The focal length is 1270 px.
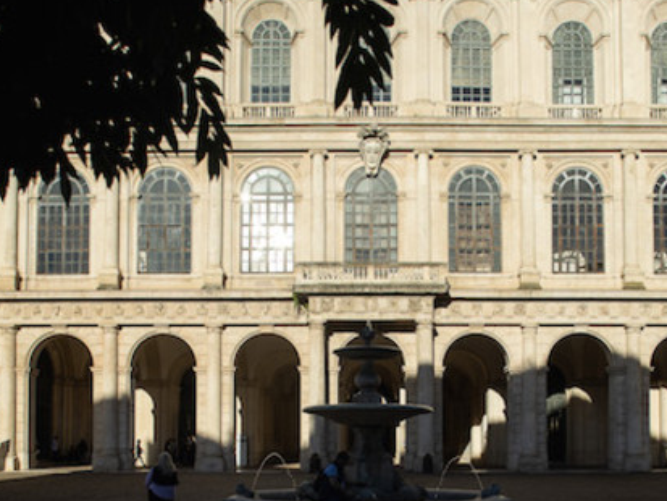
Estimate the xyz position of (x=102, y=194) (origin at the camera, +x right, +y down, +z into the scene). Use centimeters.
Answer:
(-757, -183, 4190)

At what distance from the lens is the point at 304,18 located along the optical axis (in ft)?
140

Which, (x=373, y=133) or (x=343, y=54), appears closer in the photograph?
(x=343, y=54)

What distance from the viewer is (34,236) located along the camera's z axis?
4247 centimetres

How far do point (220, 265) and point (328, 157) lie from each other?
5025 mm

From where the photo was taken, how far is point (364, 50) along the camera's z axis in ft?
22.4

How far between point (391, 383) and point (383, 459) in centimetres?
2918

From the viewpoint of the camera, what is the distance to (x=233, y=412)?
41.5 meters

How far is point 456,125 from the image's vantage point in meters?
41.6

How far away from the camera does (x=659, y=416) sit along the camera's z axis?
46.4 m

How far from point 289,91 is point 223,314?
784cm

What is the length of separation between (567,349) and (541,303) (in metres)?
5.44

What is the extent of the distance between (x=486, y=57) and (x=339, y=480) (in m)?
26.4

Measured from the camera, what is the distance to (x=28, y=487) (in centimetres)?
3319

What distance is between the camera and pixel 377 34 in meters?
6.84

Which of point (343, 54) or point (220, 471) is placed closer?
point (343, 54)

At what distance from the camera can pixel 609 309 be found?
1606 inches

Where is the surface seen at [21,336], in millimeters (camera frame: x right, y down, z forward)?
(-10168, 2816, 41857)

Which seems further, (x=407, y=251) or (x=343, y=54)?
(x=407, y=251)

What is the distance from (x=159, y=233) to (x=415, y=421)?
10463 millimetres

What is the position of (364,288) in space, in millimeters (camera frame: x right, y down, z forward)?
(972, 1200, 40209)
